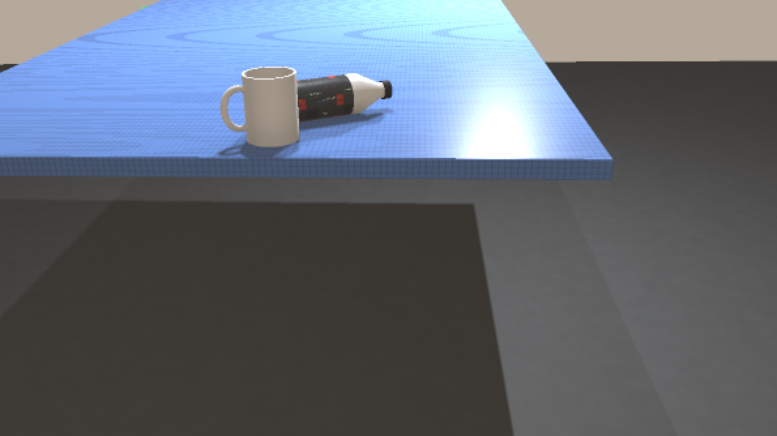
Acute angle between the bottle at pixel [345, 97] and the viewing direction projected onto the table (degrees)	64°
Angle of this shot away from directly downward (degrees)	66°
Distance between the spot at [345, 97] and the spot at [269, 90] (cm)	16.3cm
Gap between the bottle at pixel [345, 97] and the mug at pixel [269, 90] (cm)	0.7cm
